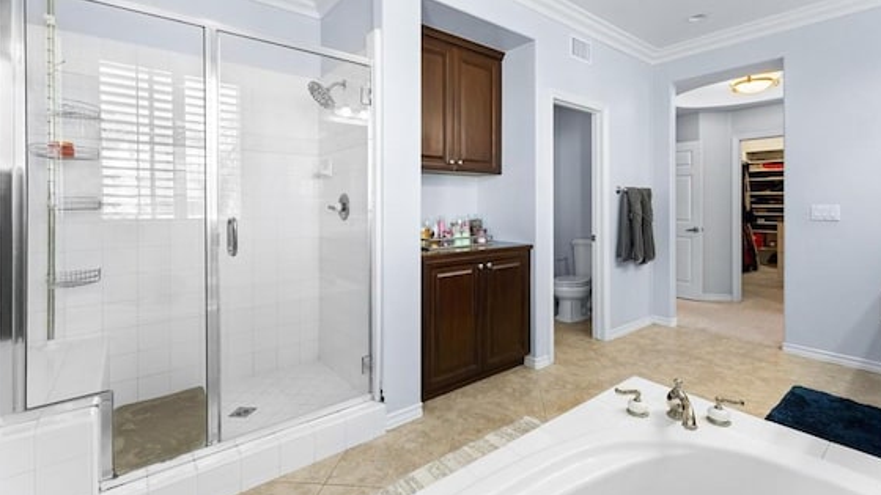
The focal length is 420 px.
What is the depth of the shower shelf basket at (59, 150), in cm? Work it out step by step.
Edge pixels: (28, 149), (99, 151)
Actual span ≈ 34.9 cm
Span in pixels = √((99 − 28)² + (151 − 149)²) = 71 px
Distance from the camera = focal length × actual span / span in pixels = 420 × 34.9 / 71 = 206.5 cm
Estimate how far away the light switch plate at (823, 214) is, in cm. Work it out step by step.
Edge pixels: (809, 212), (840, 212)
Actual span ≈ 23.2 cm
Span in pixels = 840 − 809 = 31 px
Distance from the camera = focal length × actual span / span in pixels = 420 × 23.2 / 31 = 314.3 cm
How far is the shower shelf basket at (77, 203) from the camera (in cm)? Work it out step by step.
Edge pixels: (57, 203), (103, 203)
Actual span ≈ 24.0 cm
Span in pixels = 103 − 57 = 46 px
Distance from the camera = focal length × actual span / span in pixels = 420 × 24.0 / 46 = 219.1 cm
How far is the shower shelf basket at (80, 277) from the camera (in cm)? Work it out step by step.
Edge pixels: (53, 280), (102, 275)
Actual span ≈ 25.0 cm
Span in pixels = √((102 − 53)² + (280 − 275)²) = 49 px
Distance from the camera = focal length × actual span / span in pixels = 420 × 25.0 / 49 = 214.3 cm
